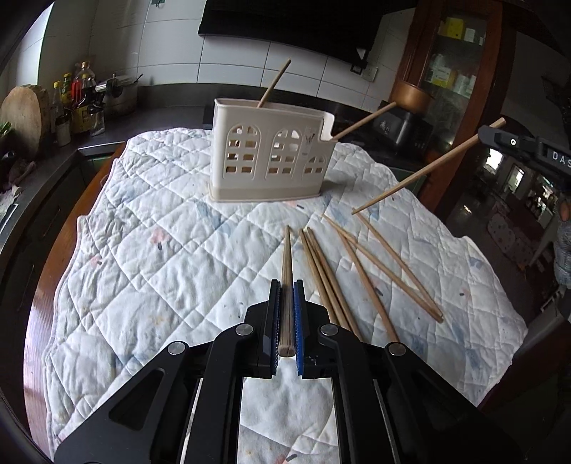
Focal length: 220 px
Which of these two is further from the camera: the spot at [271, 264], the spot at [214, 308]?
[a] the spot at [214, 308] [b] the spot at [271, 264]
[b]
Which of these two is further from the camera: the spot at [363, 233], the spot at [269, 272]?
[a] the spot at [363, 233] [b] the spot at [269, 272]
[a]
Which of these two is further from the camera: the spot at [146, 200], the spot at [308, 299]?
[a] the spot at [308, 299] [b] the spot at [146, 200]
[b]
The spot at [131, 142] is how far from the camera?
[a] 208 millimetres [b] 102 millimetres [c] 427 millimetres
[c]
